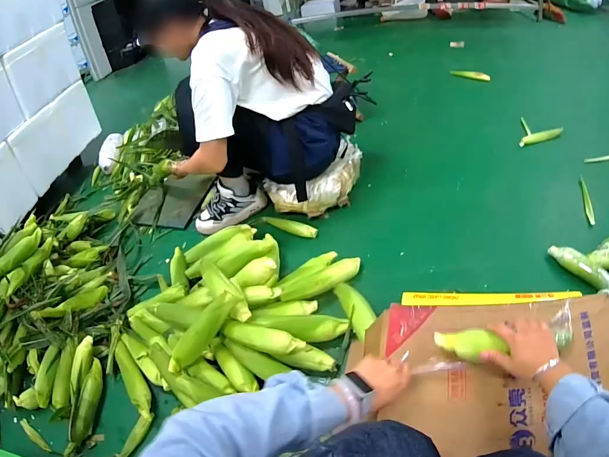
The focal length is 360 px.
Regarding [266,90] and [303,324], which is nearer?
[303,324]

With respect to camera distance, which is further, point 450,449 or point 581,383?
point 450,449

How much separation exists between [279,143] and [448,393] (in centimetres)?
73.8

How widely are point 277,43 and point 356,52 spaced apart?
1.56 metres

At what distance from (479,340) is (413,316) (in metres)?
0.14

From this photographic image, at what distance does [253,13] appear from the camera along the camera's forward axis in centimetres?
82.1

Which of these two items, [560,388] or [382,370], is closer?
[560,388]

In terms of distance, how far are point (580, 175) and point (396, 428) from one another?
3.839 feet

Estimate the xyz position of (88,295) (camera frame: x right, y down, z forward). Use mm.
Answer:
(-682, 221, 976)

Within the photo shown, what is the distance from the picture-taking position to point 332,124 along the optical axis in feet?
3.27

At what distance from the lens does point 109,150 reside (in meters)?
1.63

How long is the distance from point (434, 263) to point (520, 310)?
36.8 centimetres

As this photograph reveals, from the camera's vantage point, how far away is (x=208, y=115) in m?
0.85

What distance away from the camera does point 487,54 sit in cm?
188.4

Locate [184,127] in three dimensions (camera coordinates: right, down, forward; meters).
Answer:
(-0.351, -0.280, 0.966)

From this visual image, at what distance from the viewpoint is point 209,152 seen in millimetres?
929

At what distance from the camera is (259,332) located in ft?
2.44

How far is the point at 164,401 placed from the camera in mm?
802

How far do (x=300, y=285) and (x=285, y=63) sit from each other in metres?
0.56

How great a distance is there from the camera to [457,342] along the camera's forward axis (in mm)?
511

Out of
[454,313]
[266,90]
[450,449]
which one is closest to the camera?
[450,449]

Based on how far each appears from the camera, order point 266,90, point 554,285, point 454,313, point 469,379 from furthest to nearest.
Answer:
point 266,90, point 554,285, point 454,313, point 469,379

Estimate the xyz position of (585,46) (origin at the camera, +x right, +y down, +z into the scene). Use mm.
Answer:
(2086, -1346, 1827)
